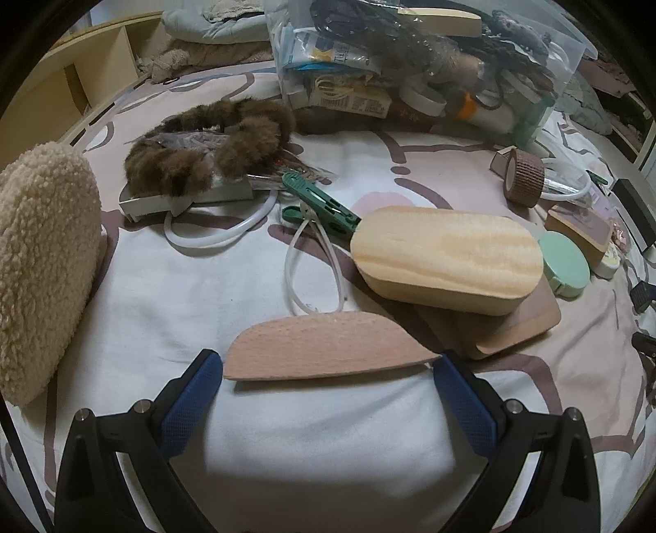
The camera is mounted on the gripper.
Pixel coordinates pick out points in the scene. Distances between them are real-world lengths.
how far apart the spot at (407, 240) and the spot at (490, 369)
around 0.07 m
how far apart the spot at (124, 372) and the spot at (190, 146)
around 0.17 m
how far apart the spot at (227, 103) and the spot at (219, 306)
around 0.20 m
